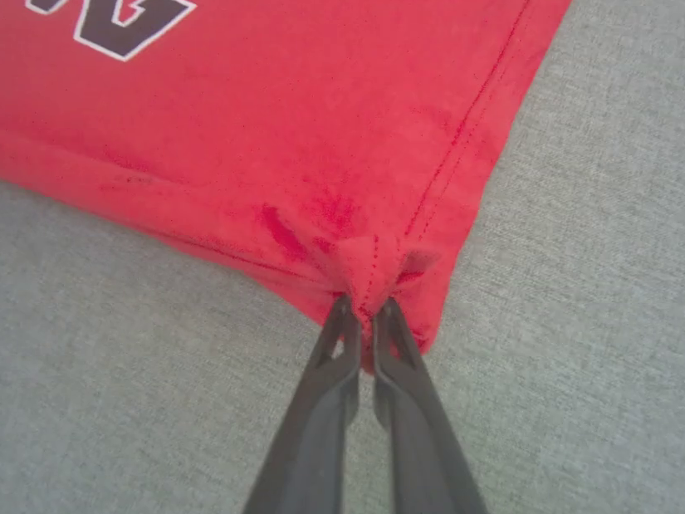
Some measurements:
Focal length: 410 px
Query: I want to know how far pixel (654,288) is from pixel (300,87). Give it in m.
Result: about 0.148m
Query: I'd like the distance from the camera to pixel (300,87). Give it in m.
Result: about 0.164m
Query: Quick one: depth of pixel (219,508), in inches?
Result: about 5.2in
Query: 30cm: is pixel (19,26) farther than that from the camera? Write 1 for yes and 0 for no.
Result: 0
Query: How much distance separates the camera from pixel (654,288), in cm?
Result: about 13.6cm
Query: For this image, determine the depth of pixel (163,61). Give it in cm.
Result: about 17.3cm
